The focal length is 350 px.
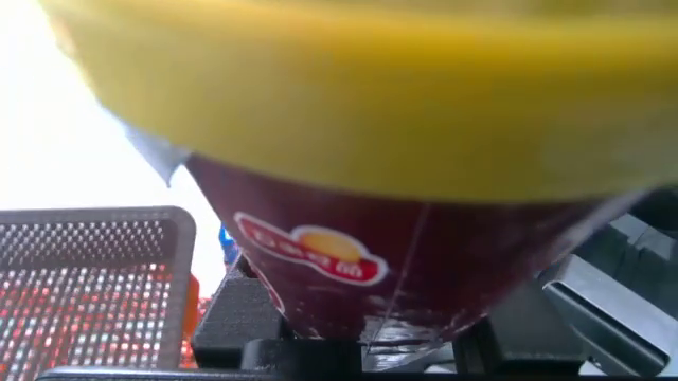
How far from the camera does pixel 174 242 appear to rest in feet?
1.243

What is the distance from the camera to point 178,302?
0.319m

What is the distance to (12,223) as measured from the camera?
1.152ft

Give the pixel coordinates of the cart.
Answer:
(95,276)
